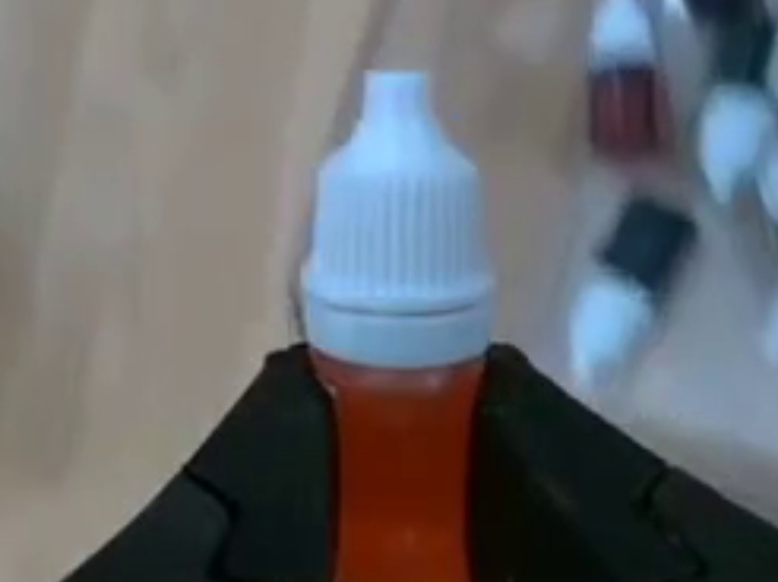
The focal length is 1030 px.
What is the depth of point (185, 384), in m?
0.326
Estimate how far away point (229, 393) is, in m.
0.318
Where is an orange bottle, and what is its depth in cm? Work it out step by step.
Pixel: (396, 273)
Edges: (308, 338), (488, 338)
Apparent size = 488 − 308 = 180 px
Physical size ≈ 1.8 cm
Distance = focal length × physical size ÷ apparent size = 1030 × 1.8 ÷ 180 = 10.3 cm
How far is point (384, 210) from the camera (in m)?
0.096
